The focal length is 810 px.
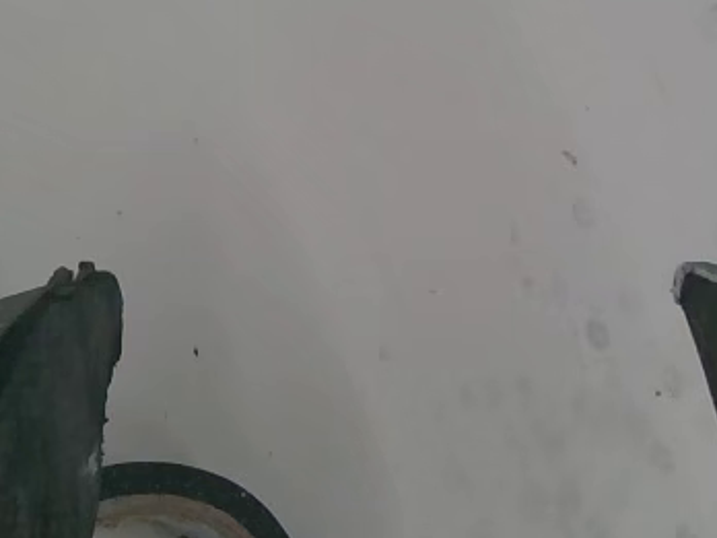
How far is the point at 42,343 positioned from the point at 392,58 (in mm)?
115

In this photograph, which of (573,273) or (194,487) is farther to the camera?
(573,273)

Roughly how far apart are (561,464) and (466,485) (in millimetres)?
24

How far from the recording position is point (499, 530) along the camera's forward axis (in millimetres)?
152

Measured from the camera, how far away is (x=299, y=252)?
14.6cm

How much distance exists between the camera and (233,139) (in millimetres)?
146

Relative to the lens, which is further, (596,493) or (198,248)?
(596,493)

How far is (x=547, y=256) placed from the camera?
7.01 inches

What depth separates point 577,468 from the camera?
0.165 metres

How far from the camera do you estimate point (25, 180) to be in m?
0.124

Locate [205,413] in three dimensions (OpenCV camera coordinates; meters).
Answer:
(-0.024, 0.022, 0.127)

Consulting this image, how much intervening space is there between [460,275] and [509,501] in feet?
0.144

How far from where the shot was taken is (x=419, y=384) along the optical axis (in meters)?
0.152

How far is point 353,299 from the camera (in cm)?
15.0

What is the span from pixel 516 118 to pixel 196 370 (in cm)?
9.7

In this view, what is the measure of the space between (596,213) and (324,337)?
0.081 meters

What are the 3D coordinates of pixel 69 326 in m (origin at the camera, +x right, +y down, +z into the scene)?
(-0.029, 0.006, 0.082)

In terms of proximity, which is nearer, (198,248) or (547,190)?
(198,248)

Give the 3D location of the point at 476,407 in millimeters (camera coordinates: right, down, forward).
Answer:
(22, 26, 157)

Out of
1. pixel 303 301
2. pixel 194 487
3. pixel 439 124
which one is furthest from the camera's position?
pixel 439 124

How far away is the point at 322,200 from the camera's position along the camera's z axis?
15.2 centimetres

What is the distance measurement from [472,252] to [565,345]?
29 mm

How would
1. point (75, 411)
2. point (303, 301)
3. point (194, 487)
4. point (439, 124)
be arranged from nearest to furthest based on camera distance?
point (75, 411) → point (194, 487) → point (303, 301) → point (439, 124)
